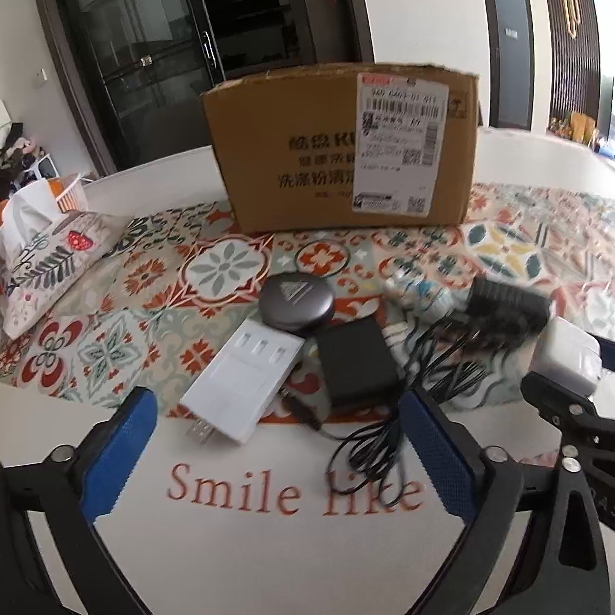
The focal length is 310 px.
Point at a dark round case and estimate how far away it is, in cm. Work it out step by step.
Position in the image: (296, 299)
Edges: (259, 291), (333, 313)
Size in pixels = √((333 − 259)² + (313 − 291)²) = 77 px
True size ≈ 5.5 cm
Depth = focal length × true size / size in pixels = 310 × 5.5 / 77 = 22.1 cm
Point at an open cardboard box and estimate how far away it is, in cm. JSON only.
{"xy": [342, 149], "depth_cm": 23.1}
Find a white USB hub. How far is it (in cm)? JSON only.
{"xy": [244, 385], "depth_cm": 18.3}
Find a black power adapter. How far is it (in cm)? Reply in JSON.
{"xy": [354, 362], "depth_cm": 16.5}
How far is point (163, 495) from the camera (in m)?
0.155
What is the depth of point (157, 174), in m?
0.554
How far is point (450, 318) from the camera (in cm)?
18.9
